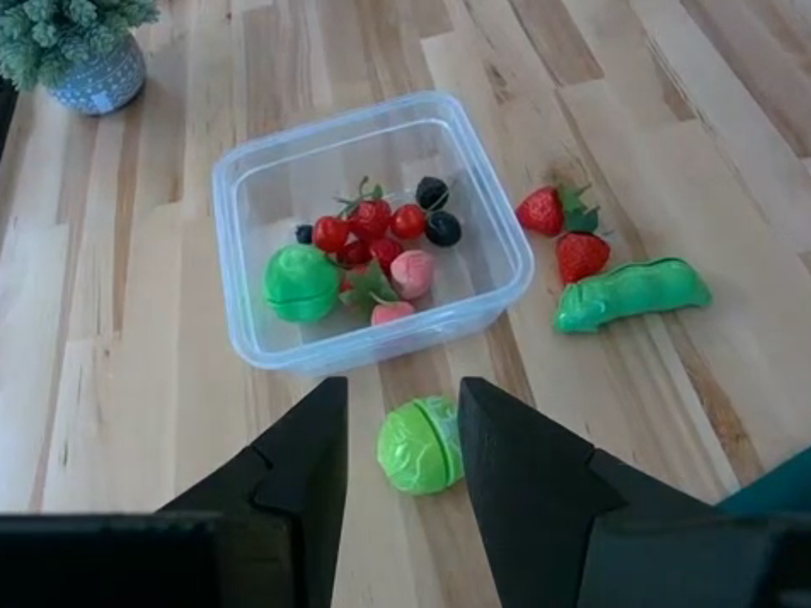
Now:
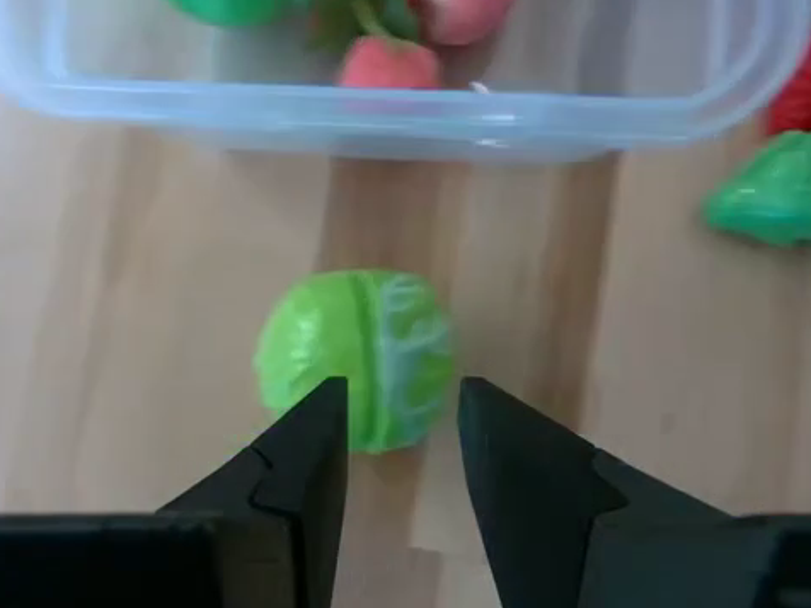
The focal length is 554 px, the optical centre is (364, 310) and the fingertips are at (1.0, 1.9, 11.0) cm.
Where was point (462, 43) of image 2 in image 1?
[418, 295]
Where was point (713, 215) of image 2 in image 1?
[559, 328]
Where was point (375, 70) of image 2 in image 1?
[387, 317]
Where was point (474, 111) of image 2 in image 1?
[437, 314]
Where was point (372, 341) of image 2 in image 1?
[431, 421]
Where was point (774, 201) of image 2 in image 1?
[575, 313]
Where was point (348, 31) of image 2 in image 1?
[370, 306]
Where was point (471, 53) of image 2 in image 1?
[423, 299]
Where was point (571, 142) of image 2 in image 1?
[479, 312]
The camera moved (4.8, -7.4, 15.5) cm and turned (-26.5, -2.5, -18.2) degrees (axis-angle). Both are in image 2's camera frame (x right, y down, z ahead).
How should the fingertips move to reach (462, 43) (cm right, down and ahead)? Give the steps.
Same point in image 1: (418, 295)
Lens distortion: small
With the camera's turn undone = (418, 295) rotated by (26.5, 2.5, 18.2) degrees = (497, 45)
Parallax in x = 497 - 462 = 35 px
Pixels from centre = 497 - 364 = 133 px
Depth = (focal length × move right - pixels from centre × move ahead) / parallax = (554 × 4.8 - 133 × 15.5) / 35 = (2659.2 - 2061.5) / 35 = 597.7 / 35 = 17.1 cm
Right of the camera = (x - centre x) × depth / focal length = (462 - 364) × 17.1 / 554 = 3.0 cm
Down from the camera = (y - centre y) × depth / focal length = (43 - 310) × 17.1 / 554 = -8.2 cm
Offset = (right, down, depth) - fingertips = (3.0, -8.2, 17.1) - (1.0, 1.9, 11.0) = (2.0, -10.1, 6.1) cm
Between the fingers? no
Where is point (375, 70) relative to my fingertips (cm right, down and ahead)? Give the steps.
Same point in image 1: (387, 317)
Lens distortion: small
With the camera's turn undone = (387, 317) rotated by (26.5, 2.5, 18.2) degrees = (455, 59)
Parallax in x = 455 - 375 = 80 px
Pixels from centre = 455 - 364 = 91 px
Depth = (focal length × move right - pixels from centre × move ahead) / parallax = (554 × 4.8 - 91 × 15.5) / 80 = (2659.2 - 1410.5) / 80 = 1248.7 / 80 = 15.6 cm
Right of the camera = (x - centre x) × depth / focal length = (375 - 364) × 15.6 / 554 = 0.3 cm
Down from the camera = (y - centre y) × depth / focal length = (70 - 310) × 15.6 / 554 = -6.8 cm
Offset = (right, down, depth) - fingertips = (0.3, -6.8, 15.6) - (1.0, 1.9, 11.0) = (-0.7, -8.7, 4.6) cm
Between the fingers? no
